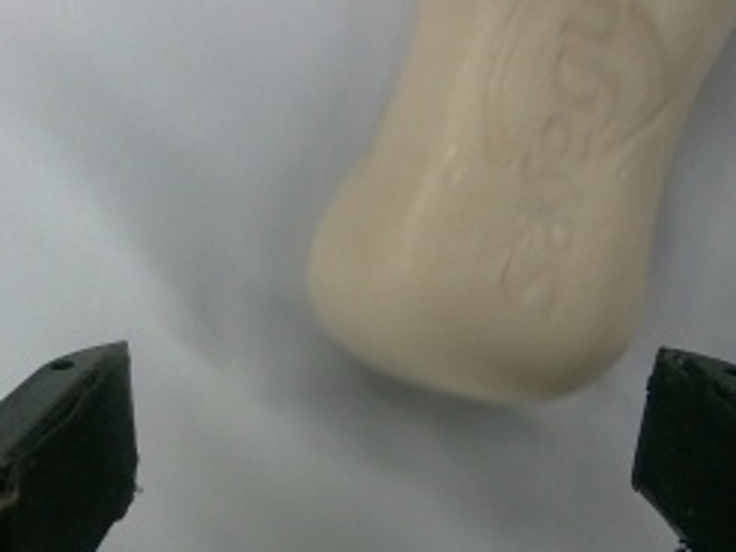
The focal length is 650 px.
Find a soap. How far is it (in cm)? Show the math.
Pixel: (516, 186)
Endpoints: (384, 114), (655, 215)
Apparent size = √((655 − 384)² + (215 − 114)²) = 289 px
Real size ≈ 4.1 cm
Distance = focal length × real size ÷ apparent size = 650 × 4.1 ÷ 289 = 9.2 cm
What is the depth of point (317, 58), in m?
0.11
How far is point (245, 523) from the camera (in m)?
0.14
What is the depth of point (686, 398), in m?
0.09
